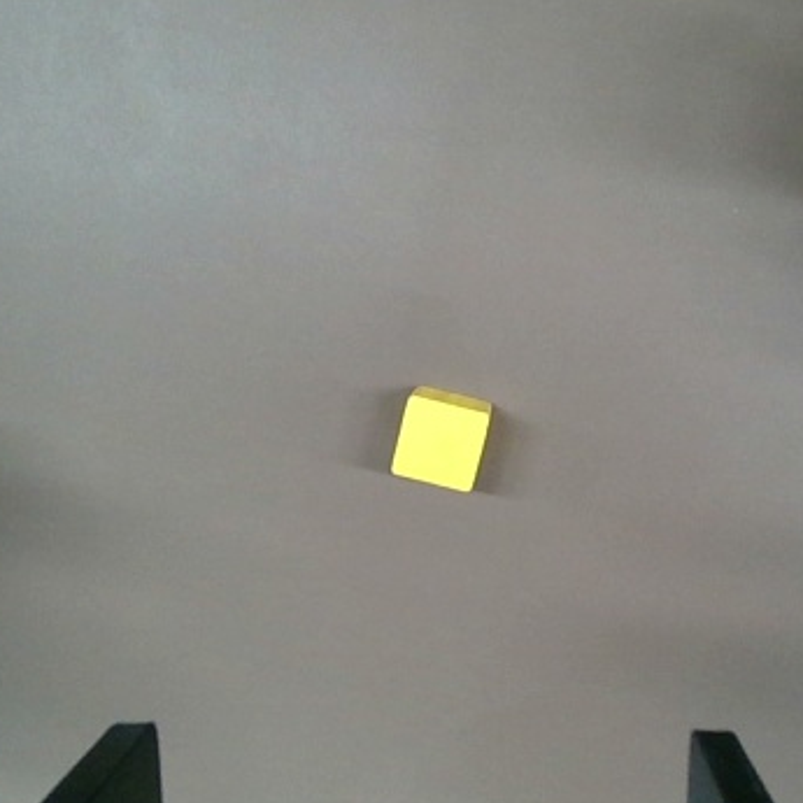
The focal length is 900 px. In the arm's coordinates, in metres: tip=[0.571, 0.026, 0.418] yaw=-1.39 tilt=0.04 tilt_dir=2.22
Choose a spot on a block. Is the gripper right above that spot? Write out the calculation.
Block: at (438, 438)
Where the gripper would land: (495, 428)
Gap right in the picture ≈ -0.032 m
Gap up in the picture ≈ 0.002 m
Picture right, in the arm's axes = (cos(yaw), sin(yaw)) = (cos(-1.39), sin(-1.39)) = (0.180, -0.984)
Picture up, in the arm's axes = (-sin(yaw), cos(yaw)) = (0.984, 0.180)
Move = gap right · picture right + gap up · picture up = -0.032 · (0.180, -0.984) + 0.002 · (0.984, 0.180) = (-0.004, 0.032) m
Goal = tip + move = (0.571, 0.026) + (-0.004, 0.032) = (0.567, 0.058) m
Distance to move = √((-0.004)² + 0.032²) = 0.032 m
Lined up (within 0.02 m)? 0.032 ≥ 0.02, so no
